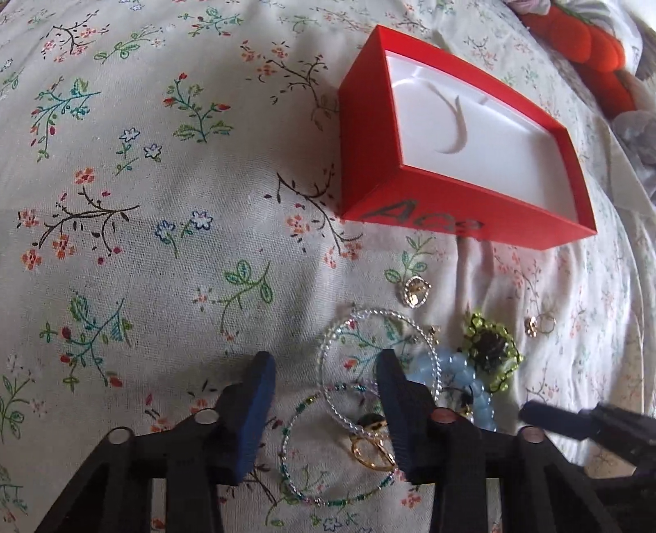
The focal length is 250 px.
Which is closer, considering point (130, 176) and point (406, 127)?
point (130, 176)

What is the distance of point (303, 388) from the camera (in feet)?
0.408

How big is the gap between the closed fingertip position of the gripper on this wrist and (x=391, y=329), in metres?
0.036

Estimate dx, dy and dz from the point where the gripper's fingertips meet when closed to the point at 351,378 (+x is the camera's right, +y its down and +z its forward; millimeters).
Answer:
(11, 13, 3)

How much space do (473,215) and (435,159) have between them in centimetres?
3.4

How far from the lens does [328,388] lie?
5.05 inches

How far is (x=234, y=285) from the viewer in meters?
0.119

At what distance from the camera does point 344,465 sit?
0.394 feet

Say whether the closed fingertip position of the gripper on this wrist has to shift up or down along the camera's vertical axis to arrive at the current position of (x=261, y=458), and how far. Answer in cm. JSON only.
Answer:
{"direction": "down", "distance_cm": 4.3}

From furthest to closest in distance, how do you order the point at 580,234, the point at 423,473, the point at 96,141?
the point at 580,234, the point at 96,141, the point at 423,473

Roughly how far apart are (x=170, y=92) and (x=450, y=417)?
18.7 centimetres

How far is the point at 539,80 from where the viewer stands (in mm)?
298

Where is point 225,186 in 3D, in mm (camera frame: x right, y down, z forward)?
(-45, -39, 122)

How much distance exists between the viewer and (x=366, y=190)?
4.86 inches

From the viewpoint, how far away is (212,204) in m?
0.119

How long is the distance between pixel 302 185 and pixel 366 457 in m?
0.135

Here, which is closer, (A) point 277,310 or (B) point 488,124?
(A) point 277,310

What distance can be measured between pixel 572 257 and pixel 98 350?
358mm

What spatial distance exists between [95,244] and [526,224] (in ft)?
0.718

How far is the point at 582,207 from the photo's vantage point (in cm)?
16.1

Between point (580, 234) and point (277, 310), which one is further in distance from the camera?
point (580, 234)

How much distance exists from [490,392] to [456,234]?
104 mm

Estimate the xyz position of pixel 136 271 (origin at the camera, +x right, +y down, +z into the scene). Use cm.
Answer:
(-7.7, -0.2, 10.2)

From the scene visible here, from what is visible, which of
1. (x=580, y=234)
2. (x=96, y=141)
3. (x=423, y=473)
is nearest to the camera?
(x=423, y=473)

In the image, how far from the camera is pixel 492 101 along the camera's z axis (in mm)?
153

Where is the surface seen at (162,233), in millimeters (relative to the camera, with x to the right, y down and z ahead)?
(-68, -17, 108)

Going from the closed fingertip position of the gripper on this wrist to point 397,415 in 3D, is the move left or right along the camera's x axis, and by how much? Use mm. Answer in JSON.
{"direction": "right", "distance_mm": 21}
